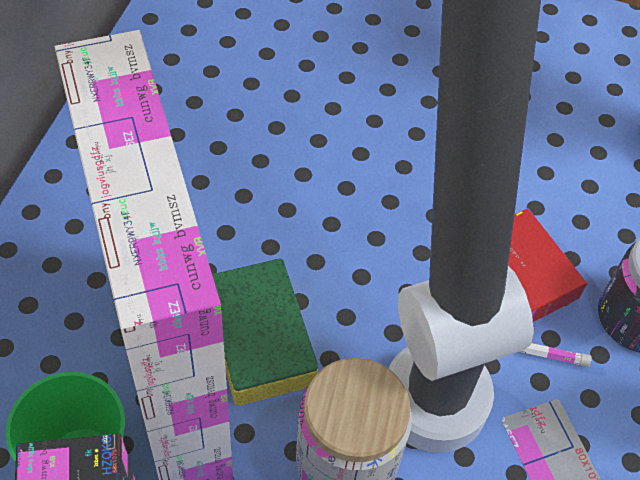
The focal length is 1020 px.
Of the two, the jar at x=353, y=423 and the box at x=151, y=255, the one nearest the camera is the box.
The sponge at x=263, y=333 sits 83.5 centimeters from the camera.
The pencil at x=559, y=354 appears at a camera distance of 86.8 centimeters.
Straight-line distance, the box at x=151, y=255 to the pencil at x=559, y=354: 43.4 centimeters.
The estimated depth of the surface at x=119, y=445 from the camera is 59.7 centimeters.
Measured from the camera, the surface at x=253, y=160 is 97.4 centimeters away.
